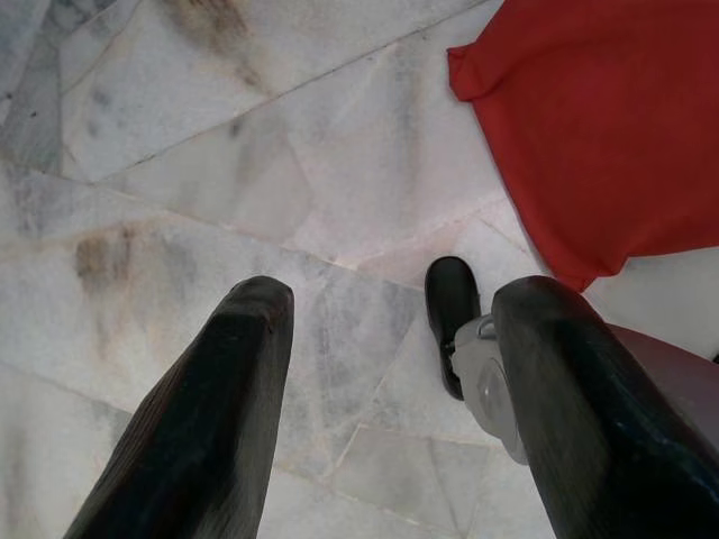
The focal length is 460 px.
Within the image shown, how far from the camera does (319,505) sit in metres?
0.656

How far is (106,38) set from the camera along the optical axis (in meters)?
0.688

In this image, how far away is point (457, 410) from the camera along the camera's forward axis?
0.628m

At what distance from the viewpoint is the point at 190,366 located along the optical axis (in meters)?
0.064

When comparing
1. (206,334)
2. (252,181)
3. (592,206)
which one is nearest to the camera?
(206,334)

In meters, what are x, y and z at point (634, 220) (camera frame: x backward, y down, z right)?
(-0.456, -0.049, 0.275)

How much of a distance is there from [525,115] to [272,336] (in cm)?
53.6

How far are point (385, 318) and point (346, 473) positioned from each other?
0.230 meters

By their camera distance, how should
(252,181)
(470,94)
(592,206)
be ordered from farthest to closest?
(252,181) > (470,94) > (592,206)

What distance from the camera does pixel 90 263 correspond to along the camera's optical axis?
27.55 inches

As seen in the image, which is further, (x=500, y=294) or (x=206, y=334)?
(x=500, y=294)

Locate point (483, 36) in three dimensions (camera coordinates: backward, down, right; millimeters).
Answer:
(-546, -282, 148)

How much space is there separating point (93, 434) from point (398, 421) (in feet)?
1.561

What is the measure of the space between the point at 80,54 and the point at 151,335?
0.444m

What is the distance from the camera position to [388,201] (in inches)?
25.05

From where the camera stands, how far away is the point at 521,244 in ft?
2.018

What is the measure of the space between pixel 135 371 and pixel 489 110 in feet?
2.083

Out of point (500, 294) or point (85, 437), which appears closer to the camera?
point (500, 294)

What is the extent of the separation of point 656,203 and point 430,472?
443 mm

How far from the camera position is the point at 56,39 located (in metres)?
0.699

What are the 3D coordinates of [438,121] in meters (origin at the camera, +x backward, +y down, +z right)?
(-0.626, -0.203, 0.106)

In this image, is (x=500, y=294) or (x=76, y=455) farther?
(x=76, y=455)

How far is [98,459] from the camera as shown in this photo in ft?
2.315
